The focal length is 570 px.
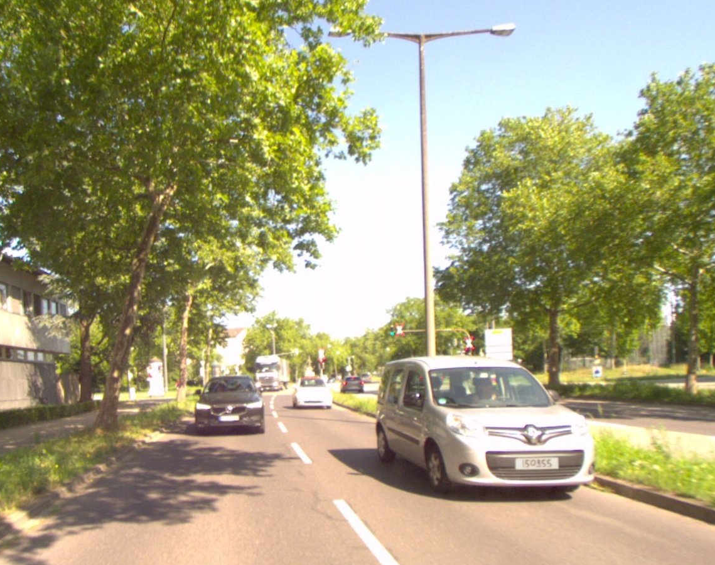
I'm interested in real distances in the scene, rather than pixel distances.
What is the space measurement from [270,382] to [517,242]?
3049 centimetres

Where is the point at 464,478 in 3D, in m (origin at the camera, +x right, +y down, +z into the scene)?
(1.35, 2.54, 7.56)

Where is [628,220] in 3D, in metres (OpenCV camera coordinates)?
(10.57, -2.20, 27.18)

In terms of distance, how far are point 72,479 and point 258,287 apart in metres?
31.3

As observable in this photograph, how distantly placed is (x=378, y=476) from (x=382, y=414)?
1109 millimetres

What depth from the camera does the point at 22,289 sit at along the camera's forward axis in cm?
3023

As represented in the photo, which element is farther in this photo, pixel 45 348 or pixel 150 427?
pixel 45 348

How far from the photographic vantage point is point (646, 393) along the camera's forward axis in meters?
30.2

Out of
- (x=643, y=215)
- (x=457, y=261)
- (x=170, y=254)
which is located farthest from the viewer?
(x=457, y=261)

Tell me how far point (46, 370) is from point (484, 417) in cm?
3337

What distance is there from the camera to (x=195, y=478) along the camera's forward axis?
883cm

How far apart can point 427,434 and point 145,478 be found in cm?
460

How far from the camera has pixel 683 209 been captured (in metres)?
25.2

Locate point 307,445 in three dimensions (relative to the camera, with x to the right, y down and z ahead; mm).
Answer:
(-1147, 3768, 12977)

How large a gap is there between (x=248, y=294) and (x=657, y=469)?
111 feet

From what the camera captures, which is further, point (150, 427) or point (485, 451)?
point (150, 427)

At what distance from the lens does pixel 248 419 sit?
50.4 feet

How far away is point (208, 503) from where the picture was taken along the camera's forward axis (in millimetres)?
6987

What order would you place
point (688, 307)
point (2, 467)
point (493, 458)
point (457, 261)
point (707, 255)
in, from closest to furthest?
point (493, 458) < point (2, 467) < point (707, 255) < point (688, 307) < point (457, 261)

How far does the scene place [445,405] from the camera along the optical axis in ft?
32.5

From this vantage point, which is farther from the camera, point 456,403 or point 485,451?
point 456,403

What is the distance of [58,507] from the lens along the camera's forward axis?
646 centimetres

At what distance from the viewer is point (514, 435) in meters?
7.89
